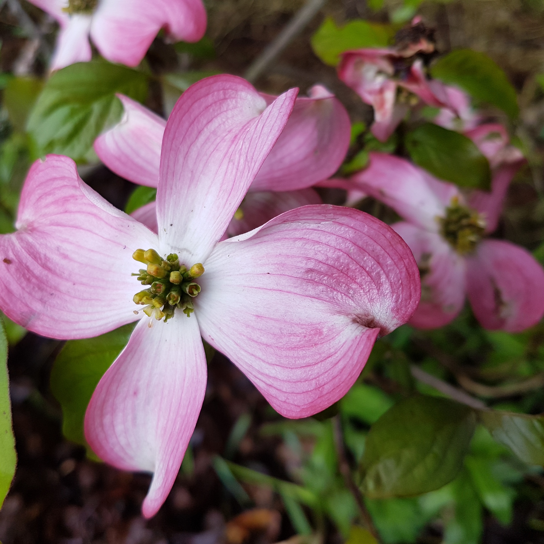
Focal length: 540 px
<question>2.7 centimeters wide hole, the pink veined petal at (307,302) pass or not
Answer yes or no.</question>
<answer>no</answer>
